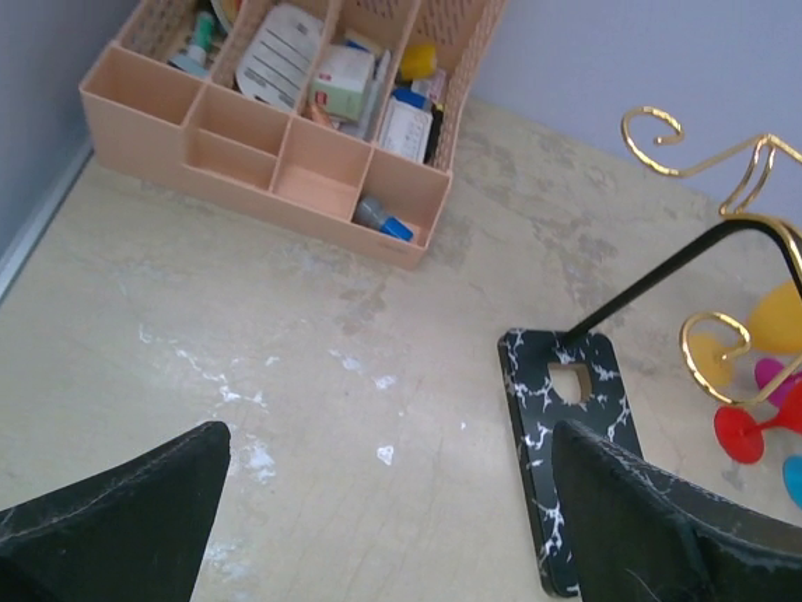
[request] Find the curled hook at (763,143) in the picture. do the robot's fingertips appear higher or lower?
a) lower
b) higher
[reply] a) lower
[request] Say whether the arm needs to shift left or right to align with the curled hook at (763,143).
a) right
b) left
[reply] a) right
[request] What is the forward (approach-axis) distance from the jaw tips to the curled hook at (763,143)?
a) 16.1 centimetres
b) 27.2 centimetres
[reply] b) 27.2 centimetres
